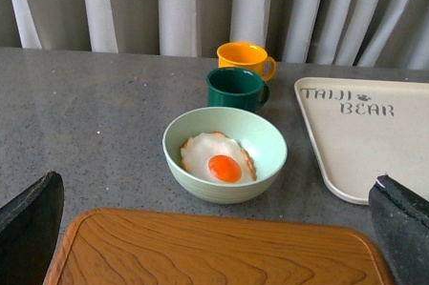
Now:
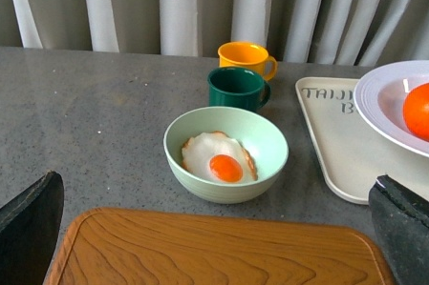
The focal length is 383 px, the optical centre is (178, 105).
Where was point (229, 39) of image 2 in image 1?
[228, 40]
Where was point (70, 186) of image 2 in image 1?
[69, 186]
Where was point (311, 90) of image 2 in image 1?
[309, 90]
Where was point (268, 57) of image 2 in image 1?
[267, 58]
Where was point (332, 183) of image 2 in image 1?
[330, 183]
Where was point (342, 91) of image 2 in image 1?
[341, 91]
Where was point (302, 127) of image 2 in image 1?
[301, 127]
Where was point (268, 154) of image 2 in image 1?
[266, 155]
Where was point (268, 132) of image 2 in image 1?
[266, 132]
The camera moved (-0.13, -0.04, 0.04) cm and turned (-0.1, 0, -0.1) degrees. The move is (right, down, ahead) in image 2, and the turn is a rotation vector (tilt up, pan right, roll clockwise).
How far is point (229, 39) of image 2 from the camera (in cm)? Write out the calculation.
Same point in image 1: (228, 40)
Lens distortion: small
Corrected for the turn = (228, 40) rotated by (0.1, 0, 0.1) degrees = (228, 39)
Parallax in x = 228 - 229 = -1 px, too small to triangulate
Depth ~ 70.1 cm
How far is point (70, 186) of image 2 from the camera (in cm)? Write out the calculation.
Same point in image 1: (69, 186)
Lens distortion: small
Corrected for the turn = (69, 186) rotated by (0.1, 0, 0.1) degrees = (69, 185)
Parallax in x = 69 - 70 = -1 px, too small to triangulate
Depth ~ 41.5 cm
